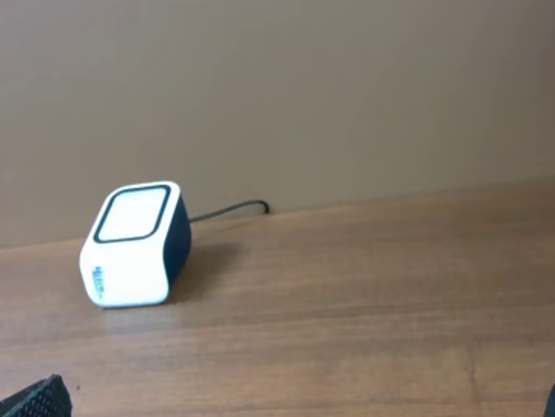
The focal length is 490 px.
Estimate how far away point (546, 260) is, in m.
0.45
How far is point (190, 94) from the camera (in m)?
0.59
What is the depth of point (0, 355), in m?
0.46
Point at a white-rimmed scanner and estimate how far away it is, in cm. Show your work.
Pixel: (140, 238)
Edge pixels: (83, 249), (190, 240)
Size in pixels = sqrt((190 - 83)^2 + (249 - 240)^2) = 107 px
True size ≈ 10.8 cm
Distance from the camera = focal length * true size / size in pixels = 490 * 10.8 / 107 = 49.5 cm
